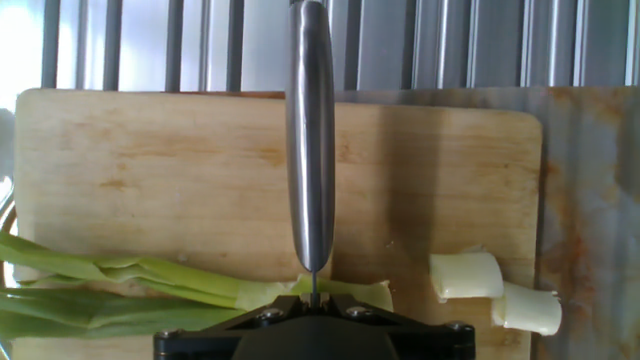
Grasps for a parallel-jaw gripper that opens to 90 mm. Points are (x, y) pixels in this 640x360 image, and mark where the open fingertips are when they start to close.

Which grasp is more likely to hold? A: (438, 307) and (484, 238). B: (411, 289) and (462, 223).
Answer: A

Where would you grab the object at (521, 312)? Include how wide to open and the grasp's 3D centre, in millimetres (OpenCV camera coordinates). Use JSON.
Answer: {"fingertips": [[485, 344], [492, 231]], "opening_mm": 74, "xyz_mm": [109, 74, 298]}

